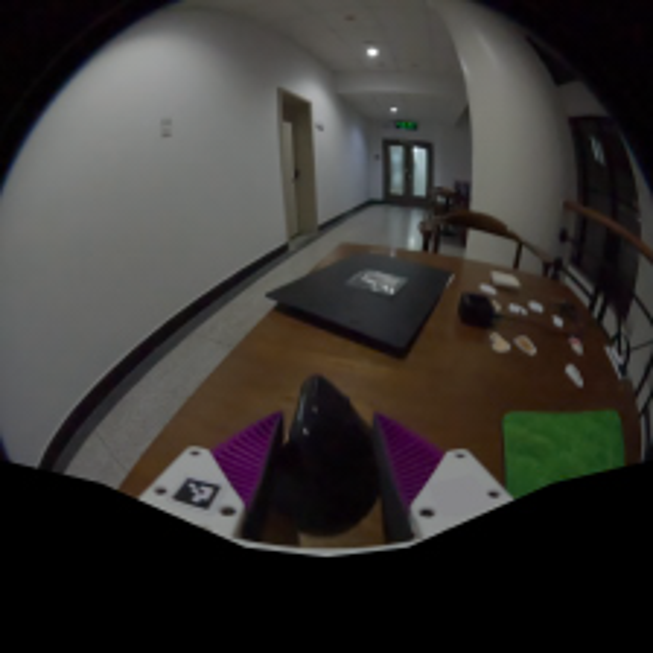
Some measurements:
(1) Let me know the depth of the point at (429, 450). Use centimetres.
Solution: 10.2 cm.
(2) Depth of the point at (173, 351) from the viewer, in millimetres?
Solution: 1541 mm.
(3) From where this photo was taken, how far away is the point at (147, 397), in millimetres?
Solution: 1190 mm.
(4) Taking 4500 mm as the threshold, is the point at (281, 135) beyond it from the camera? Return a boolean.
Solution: False
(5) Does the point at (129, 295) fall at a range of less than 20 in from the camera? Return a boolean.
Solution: False
